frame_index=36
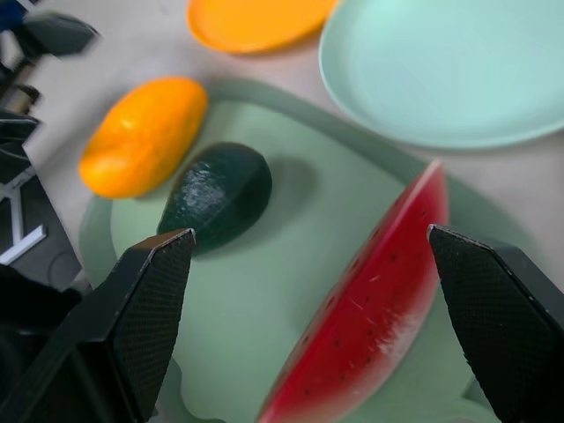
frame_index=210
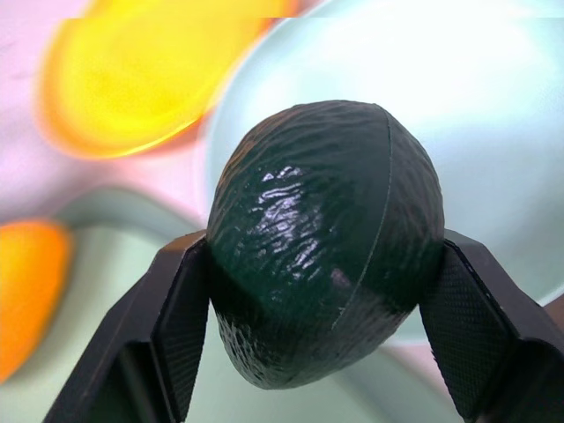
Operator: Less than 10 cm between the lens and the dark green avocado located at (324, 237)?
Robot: Yes.
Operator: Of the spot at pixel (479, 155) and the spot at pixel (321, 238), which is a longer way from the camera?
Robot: The spot at pixel (479, 155).
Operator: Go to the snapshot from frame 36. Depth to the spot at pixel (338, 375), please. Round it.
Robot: 14 cm.
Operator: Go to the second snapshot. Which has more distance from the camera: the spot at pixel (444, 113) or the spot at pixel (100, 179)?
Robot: The spot at pixel (100, 179).
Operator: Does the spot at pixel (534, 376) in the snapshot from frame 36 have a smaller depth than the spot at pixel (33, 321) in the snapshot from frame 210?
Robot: Yes.
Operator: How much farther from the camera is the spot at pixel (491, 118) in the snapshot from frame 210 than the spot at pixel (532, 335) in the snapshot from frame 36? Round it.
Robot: 10 cm.
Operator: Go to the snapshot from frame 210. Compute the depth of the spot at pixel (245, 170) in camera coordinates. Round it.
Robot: 8 cm.
